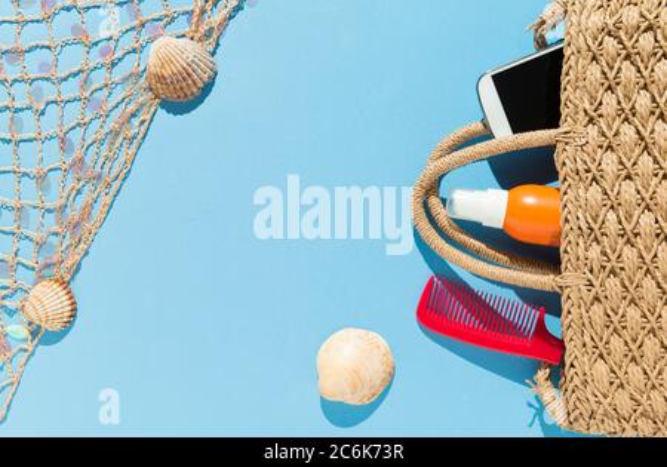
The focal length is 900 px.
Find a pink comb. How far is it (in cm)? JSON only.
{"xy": [488, 320], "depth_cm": 90.2}
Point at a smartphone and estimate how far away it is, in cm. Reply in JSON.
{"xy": [523, 94], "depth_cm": 84.6}
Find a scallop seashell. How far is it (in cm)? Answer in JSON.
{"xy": [354, 366], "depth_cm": 89.5}
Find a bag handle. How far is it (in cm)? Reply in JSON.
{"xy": [454, 233], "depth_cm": 89.2}
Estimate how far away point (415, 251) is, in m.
0.930
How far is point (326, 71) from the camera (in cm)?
93.3
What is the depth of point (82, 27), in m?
0.944
